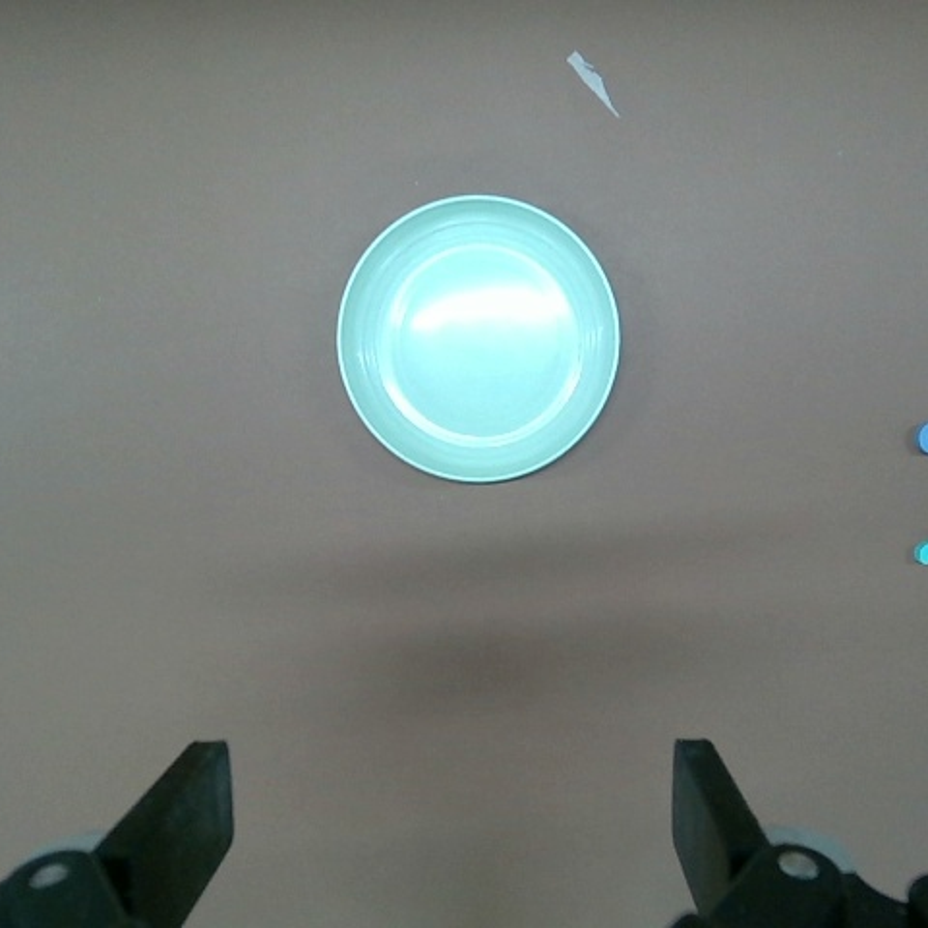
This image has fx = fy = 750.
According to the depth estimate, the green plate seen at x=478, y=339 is 54.2 centimetres from the camera.
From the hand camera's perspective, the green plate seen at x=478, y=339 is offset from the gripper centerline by 12.5 centimetres up.
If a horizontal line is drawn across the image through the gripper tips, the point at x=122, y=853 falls below it.
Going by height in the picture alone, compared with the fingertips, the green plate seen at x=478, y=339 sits higher.
